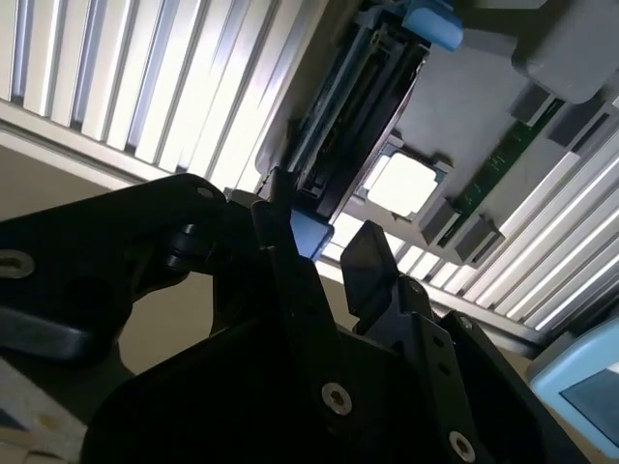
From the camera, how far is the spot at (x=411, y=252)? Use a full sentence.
From the look of it, the spot at (x=411, y=252) is 0.339 m from the camera.
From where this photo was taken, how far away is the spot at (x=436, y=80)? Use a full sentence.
Along the camera's viewing axis, the spot at (x=436, y=80) is 0.254 m out.
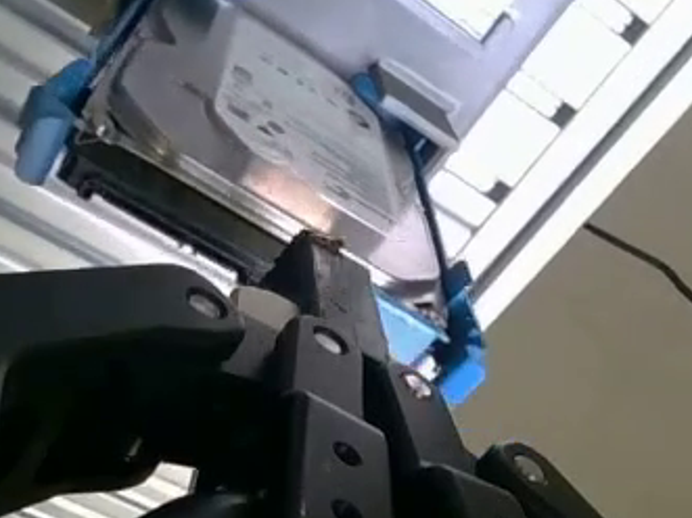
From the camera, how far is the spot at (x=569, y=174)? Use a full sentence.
From the look of it, the spot at (x=569, y=174) is 0.353 m from the camera.
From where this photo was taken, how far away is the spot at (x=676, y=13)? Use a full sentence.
Along the camera's viewing axis, the spot at (x=676, y=13) is 0.322 m out.
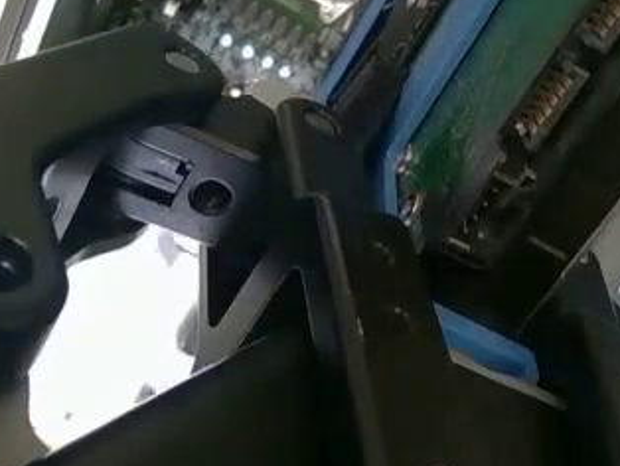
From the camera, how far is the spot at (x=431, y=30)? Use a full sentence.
From the look of it, the spot at (x=431, y=30) is 0.140 m from the camera.
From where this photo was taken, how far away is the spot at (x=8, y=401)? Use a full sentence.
Along the camera's viewing axis, the spot at (x=8, y=401) is 0.073 m out.
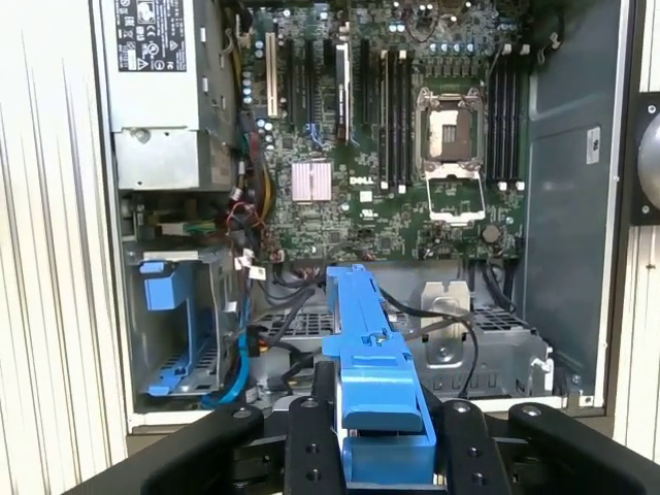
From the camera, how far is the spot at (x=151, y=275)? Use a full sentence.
From the look of it, the spot at (x=151, y=275) is 0.333 m from the camera.
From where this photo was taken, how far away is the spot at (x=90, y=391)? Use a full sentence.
Along the camera's viewing axis, the spot at (x=90, y=391) is 0.513 m out.
